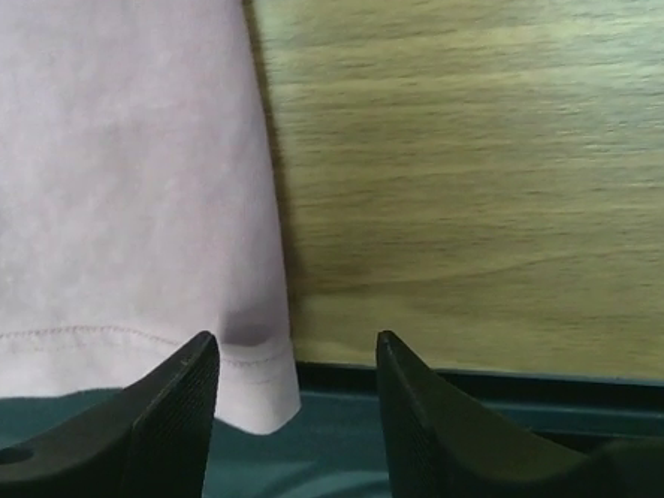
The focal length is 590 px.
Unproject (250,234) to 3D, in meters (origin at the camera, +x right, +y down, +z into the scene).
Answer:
(-0.021, -0.004, 0.149)

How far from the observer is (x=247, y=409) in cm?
16.6

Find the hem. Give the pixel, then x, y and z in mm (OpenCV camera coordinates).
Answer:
(60, 334), at (-81, 25, 171)

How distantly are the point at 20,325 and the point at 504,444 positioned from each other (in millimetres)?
146

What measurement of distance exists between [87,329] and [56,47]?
80 mm

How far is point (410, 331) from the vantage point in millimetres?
164

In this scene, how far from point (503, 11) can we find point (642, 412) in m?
0.12

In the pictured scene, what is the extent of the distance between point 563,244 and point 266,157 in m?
0.07

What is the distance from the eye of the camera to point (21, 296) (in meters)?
0.17

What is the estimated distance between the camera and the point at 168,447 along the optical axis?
98 millimetres

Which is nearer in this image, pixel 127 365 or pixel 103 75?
pixel 103 75

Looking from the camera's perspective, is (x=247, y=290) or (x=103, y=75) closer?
(x=103, y=75)

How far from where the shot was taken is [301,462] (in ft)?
0.66

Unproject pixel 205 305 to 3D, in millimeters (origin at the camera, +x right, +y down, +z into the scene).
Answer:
(-35, 16, 162)

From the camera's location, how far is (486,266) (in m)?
0.15

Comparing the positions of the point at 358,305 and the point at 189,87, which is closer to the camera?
the point at 189,87

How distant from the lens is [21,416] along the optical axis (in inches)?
8.50

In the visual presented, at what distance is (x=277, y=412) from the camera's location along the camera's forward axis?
0.17 metres
